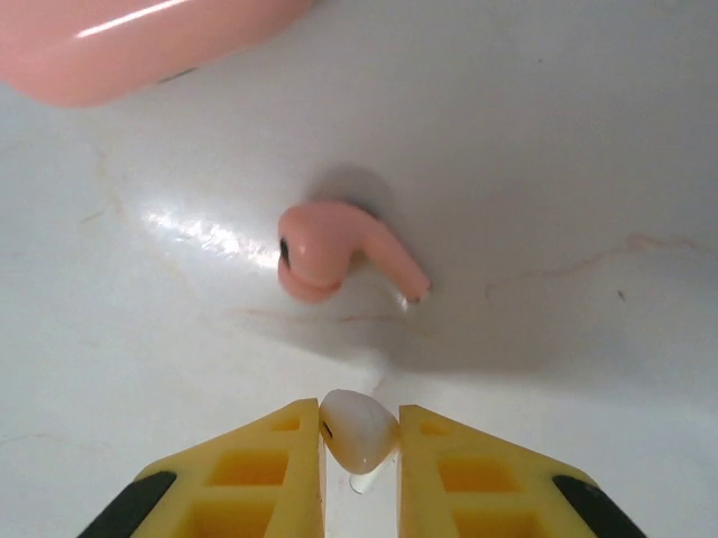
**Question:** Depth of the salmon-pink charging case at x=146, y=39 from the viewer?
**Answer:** roughly 0.061 m

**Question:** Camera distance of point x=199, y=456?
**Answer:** roughly 0.068 m

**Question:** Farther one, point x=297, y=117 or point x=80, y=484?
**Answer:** point x=80, y=484

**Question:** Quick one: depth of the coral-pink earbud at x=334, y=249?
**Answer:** roughly 0.080 m

